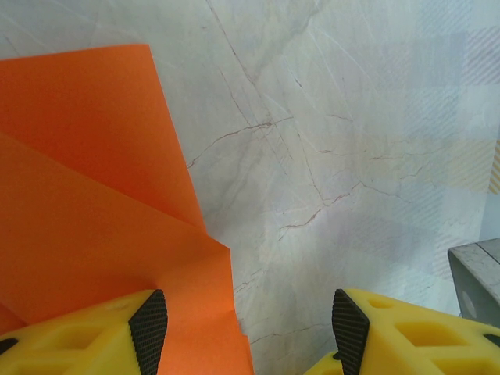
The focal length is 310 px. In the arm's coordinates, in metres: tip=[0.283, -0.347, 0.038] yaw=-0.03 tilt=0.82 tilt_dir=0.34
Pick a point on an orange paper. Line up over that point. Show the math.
Orange paper: at (101, 219)
Where the gripper would land: (211, 284)
Error right in the picture ≈ -0.033 m
Error up in the picture ≈ 0.030 m
Picture right, in the arm's axes = (cos(yaw), sin(yaw)) = (cos(-0.03), sin(-0.03)) = (1.000, -0.030)
Picture up, in the arm's axes = (-sin(yaw), cos(yaw)) = (0.030, 1.000)
Move = error right · picture right + error up · picture up = -0.033 · (1.000, -0.030) + 0.030 · (0.030, 1.000) = (-0.032, 0.031) m
Target = tip + move = (0.283, -0.347) + (-0.032, 0.031) = (0.251, -0.316) m
Distance to move = √((-0.032)² + 0.031²) = 0.045 m
Already lined up (within 0.02 m)? 0.045 ≥ 0.02, so no
